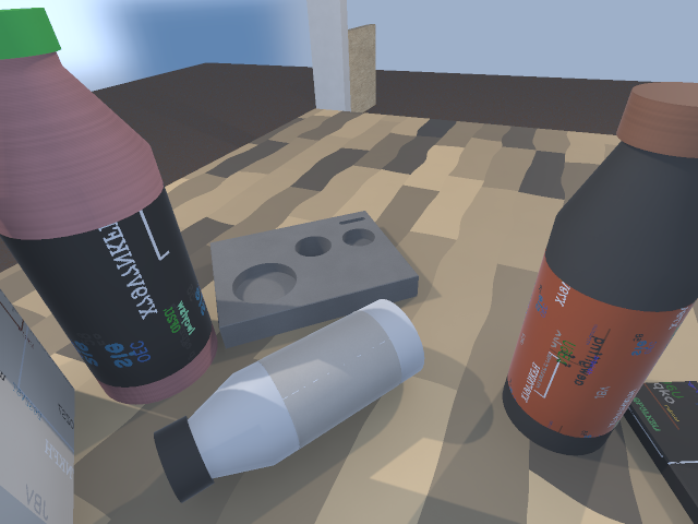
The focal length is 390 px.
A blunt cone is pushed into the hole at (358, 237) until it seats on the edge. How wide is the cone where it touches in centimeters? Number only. 2.6
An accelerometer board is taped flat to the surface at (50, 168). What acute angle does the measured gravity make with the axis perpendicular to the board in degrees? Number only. 60
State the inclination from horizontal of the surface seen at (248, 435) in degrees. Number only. 52
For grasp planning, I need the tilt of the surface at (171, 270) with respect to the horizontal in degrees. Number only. 90
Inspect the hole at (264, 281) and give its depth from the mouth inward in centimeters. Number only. 0.8
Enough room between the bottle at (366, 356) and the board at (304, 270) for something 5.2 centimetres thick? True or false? false
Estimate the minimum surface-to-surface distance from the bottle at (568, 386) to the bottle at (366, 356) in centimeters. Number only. 4.1
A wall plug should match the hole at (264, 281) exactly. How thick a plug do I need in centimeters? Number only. 4.3
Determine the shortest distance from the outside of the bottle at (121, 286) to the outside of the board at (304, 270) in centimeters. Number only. 0.4
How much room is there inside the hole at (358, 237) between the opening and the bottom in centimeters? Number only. 0.9
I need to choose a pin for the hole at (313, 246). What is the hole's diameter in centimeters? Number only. 2.8
